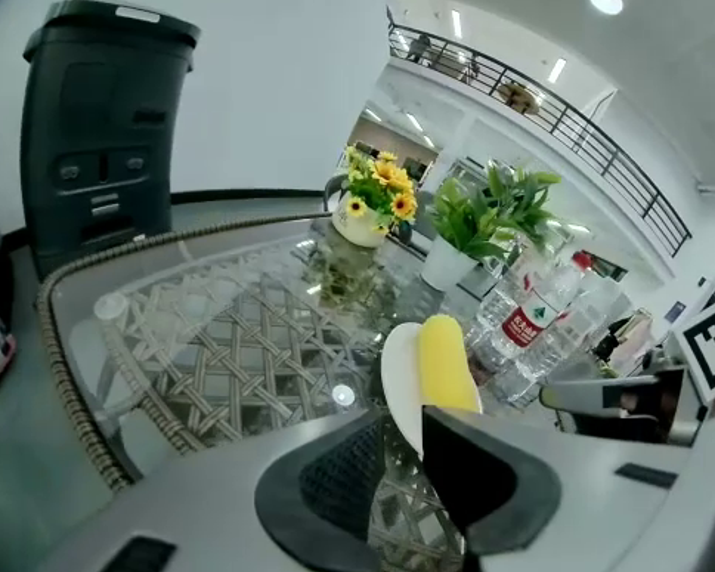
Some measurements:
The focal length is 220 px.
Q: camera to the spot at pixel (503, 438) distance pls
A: around 2 inches
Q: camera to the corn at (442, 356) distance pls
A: around 8 inches
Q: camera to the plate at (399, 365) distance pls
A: around 8 inches
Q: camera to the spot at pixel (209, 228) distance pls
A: around 11 inches
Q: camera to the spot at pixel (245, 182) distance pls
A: around 78 inches
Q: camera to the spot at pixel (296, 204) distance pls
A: around 100 inches
